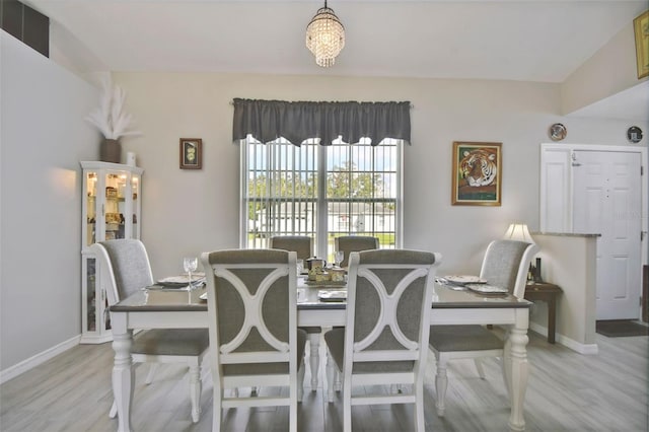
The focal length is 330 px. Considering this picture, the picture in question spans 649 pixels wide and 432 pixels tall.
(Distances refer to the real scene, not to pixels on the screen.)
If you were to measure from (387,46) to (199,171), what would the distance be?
7.64 ft

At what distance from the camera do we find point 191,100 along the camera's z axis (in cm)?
353

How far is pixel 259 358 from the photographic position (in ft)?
5.06

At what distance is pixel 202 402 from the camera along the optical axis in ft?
6.83

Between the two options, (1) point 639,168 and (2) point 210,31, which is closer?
(2) point 210,31

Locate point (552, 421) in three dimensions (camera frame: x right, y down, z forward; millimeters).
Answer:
(1324, 1195, 1904)

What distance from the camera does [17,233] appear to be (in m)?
2.46

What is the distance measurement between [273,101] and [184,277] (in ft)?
7.00

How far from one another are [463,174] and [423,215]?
0.64 m

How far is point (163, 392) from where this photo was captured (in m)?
2.20

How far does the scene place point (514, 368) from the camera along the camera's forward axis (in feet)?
5.74

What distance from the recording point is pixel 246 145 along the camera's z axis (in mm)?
3596

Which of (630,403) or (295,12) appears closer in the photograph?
(630,403)

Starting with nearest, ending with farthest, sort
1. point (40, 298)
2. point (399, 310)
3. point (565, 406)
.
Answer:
point (399, 310) → point (565, 406) → point (40, 298)

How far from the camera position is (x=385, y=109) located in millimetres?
3541

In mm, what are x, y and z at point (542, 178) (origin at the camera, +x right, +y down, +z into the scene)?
(2479, -422, 3730)

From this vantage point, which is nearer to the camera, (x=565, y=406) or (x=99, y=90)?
(x=565, y=406)

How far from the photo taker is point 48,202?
2.73 metres

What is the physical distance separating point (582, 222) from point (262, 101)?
154 inches

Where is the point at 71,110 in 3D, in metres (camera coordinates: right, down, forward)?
(-2.32, -0.97, 3.00)

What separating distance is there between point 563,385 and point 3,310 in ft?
13.2

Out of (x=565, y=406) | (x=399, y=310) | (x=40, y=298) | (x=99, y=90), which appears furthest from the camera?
(x=99, y=90)

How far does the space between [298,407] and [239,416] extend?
0.35 metres
